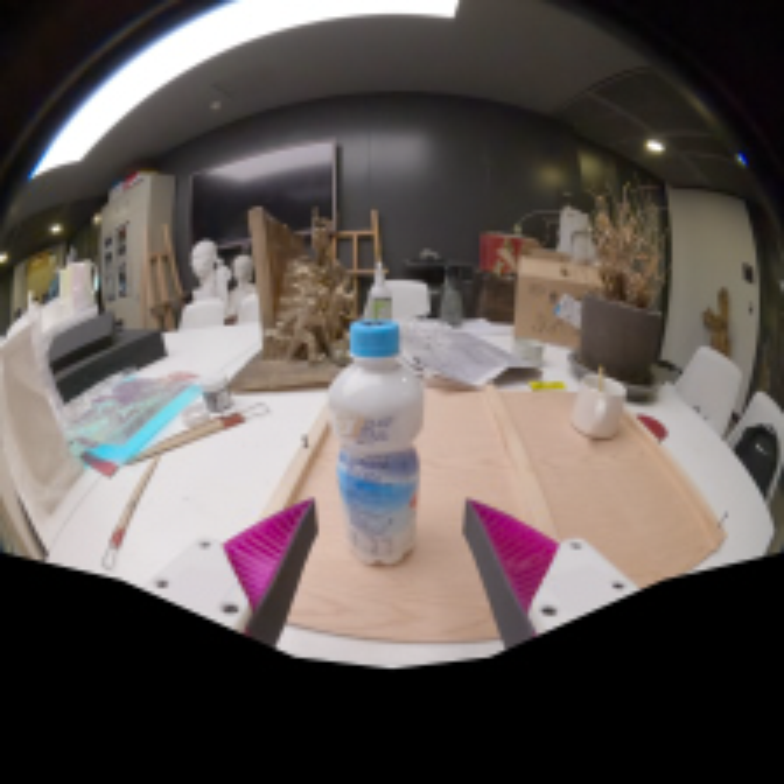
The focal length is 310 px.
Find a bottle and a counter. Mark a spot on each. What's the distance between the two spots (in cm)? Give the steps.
Bottle: at (376, 449), depth: about 19.0 cm
Counter: at (596, 491), depth: about 30.5 cm
Gap in the image plane: about 28.0 cm
Depth gap = 30.5 - 19.0 = 11.5 cm
Distance = sqrt(gap in the image plane^2 + depth gap^2) = sqrt(28.0^2 + 11.5^2) = 30.3 cm
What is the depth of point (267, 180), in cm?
198.6
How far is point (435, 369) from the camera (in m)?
0.650
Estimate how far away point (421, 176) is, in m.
2.089
